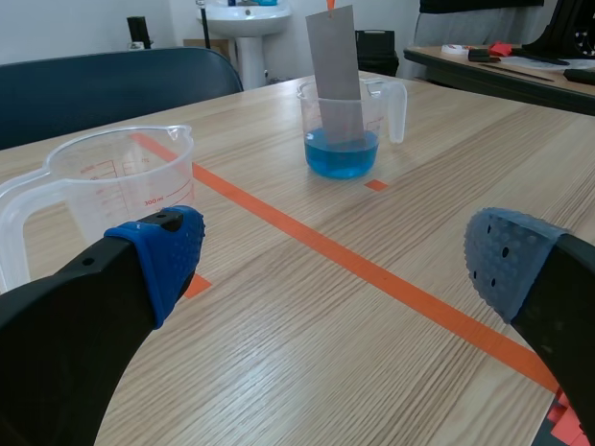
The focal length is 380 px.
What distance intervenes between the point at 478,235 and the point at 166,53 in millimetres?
704

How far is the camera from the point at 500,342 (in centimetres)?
22.3

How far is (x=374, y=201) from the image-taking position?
1.198 feet

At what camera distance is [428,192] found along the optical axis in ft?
1.254

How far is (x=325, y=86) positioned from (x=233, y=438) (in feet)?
1.029

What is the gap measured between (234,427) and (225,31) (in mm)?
2463

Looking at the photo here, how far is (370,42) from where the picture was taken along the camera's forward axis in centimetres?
266.9

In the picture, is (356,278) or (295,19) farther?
(295,19)

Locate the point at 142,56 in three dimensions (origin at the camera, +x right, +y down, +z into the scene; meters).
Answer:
(-0.270, -0.291, 0.658)

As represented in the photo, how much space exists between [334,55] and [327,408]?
30.3 cm

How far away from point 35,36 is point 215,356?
2.224 m

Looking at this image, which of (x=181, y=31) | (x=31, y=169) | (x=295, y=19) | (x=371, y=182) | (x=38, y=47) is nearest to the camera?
(x=371, y=182)

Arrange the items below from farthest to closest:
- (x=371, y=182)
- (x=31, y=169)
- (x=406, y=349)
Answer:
(x=31, y=169), (x=371, y=182), (x=406, y=349)

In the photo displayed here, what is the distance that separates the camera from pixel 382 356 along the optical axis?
21.6 cm

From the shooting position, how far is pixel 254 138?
1.664ft

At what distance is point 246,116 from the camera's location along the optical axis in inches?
23.10

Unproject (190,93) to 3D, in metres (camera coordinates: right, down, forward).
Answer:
(-0.194, -0.235, 0.686)

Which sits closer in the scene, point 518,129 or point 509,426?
point 509,426

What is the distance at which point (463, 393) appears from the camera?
0.195 metres

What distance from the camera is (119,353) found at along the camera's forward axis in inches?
3.26

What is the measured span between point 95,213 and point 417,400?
210 millimetres

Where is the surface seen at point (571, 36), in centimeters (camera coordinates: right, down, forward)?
(70.0, -47.6, 96.0)

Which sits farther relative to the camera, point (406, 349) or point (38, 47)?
point (38, 47)
